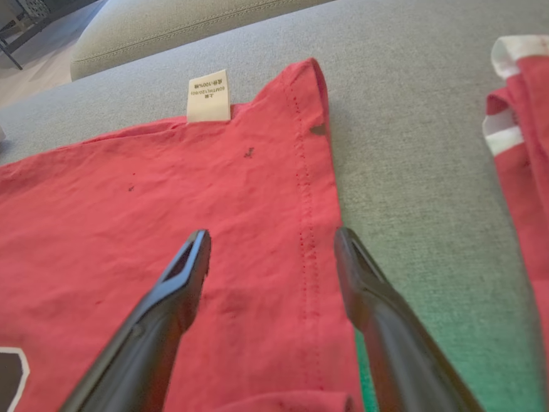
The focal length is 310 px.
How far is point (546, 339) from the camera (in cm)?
8.1
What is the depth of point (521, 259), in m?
0.105
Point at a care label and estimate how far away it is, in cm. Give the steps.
Position in the image: (208, 95)
Opposite edges: (187, 97), (229, 95)
Apparent size = sqrt((229 - 187)^2 + (97 - 95)^2) = 42 px
True size: about 2.7 cm
Distance from the camera = focal length * true size / apparent size = 310 * 2.7 / 42 = 19.9 cm
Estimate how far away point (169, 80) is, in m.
0.256
